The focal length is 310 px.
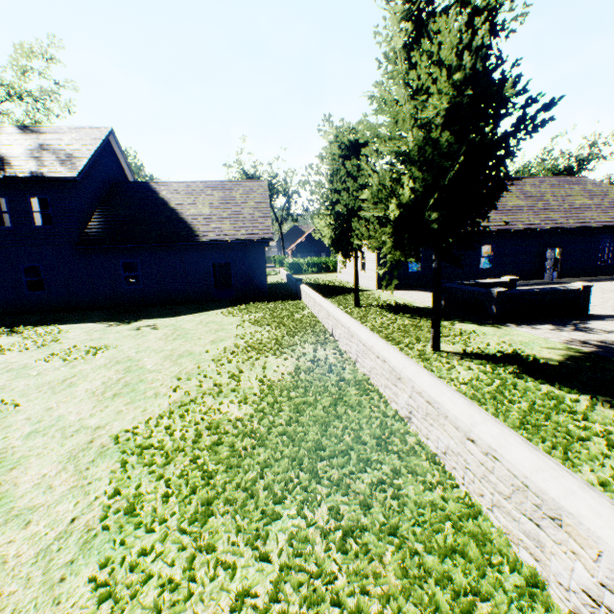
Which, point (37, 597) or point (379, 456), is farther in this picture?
point (379, 456)

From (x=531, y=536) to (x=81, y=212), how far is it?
71.1ft

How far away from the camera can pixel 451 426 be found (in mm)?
3311

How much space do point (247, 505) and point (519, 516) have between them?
2.41 metres

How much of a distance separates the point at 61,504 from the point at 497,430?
444 centimetres

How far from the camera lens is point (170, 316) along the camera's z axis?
13742 mm

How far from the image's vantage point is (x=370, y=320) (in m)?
11.1

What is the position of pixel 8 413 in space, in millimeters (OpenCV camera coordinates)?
(-5137, 1839, 5277)

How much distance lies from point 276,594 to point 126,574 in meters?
1.26

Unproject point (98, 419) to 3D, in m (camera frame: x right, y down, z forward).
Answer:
(-3.36, 1.82, 4.95)

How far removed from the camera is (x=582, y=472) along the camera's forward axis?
337 cm

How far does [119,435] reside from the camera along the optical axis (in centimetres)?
448

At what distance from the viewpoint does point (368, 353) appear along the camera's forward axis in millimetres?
5914

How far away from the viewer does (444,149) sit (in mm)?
5336

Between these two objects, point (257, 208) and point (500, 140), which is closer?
point (500, 140)

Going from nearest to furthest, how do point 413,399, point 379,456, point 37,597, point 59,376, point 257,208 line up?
point 37,597 → point 379,456 → point 413,399 → point 59,376 → point 257,208

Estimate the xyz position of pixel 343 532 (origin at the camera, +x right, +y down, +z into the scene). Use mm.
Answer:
(329, 2011, 2732)

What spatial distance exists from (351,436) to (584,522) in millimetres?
2471

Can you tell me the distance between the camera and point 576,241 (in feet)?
68.7

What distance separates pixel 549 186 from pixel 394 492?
30063mm

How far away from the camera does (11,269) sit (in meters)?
16.5

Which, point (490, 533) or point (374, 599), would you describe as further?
point (490, 533)

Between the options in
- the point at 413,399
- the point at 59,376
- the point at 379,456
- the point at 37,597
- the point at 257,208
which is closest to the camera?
the point at 37,597
